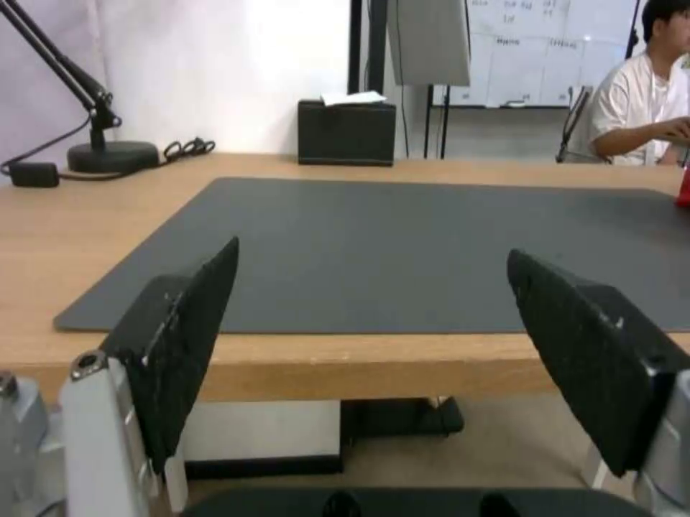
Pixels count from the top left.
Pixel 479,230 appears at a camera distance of 0.4 m.
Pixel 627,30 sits 2.8 m from the camera.
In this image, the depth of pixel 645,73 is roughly 1.9 m.
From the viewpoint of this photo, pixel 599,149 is 1.9 m away.
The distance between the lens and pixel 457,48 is 1.7 m.
